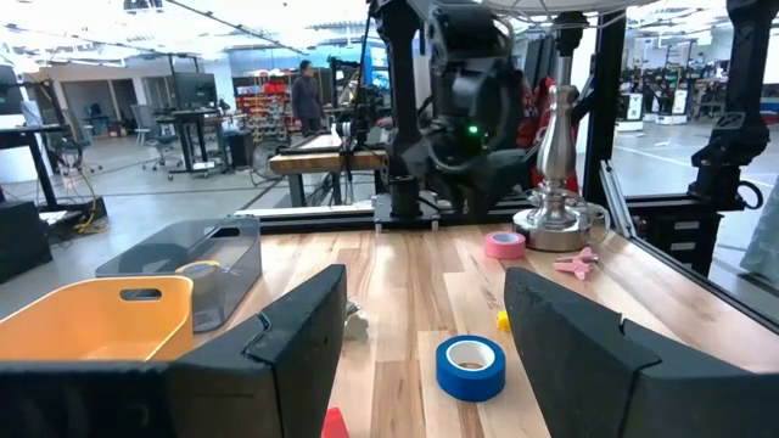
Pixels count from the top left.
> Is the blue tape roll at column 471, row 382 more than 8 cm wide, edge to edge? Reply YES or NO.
NO
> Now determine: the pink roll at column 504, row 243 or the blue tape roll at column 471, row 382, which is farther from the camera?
The pink roll
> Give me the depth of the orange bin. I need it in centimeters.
Roughly 44.0 cm
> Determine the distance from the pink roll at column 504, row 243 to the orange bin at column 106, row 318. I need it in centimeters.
Roughly 55.2 cm
